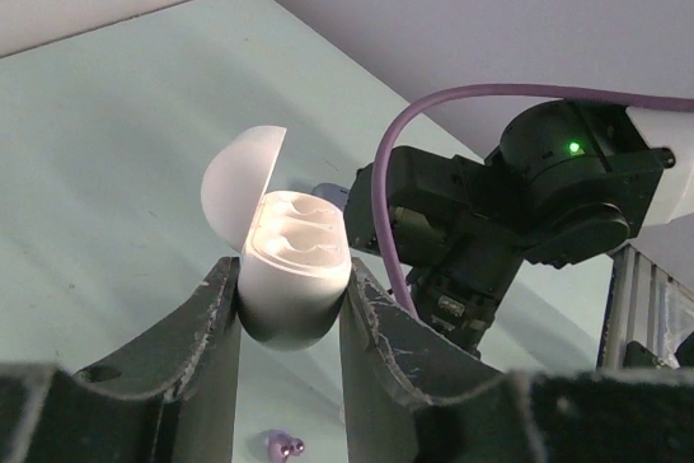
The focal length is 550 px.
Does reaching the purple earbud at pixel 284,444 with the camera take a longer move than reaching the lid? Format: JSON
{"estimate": "yes"}
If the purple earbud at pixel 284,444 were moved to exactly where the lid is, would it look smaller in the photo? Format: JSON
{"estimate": "no"}
